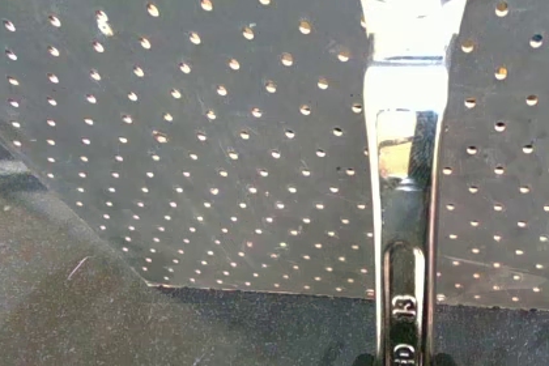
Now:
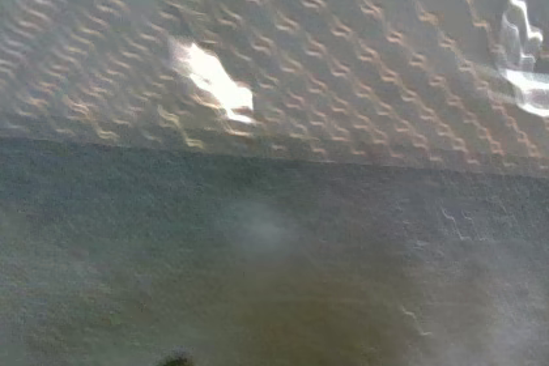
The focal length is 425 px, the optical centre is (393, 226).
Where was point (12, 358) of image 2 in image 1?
out of view
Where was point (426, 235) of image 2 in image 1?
out of view
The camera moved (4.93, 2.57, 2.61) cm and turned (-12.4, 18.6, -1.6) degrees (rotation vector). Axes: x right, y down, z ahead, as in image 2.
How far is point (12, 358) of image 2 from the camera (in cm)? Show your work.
In image 1: out of view, so can't triangulate
Estimated depth ≈ 23.1 cm
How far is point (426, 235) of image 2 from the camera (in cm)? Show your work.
In image 1: out of view, so can't triangulate
Estimated depth ≈ 28.7 cm
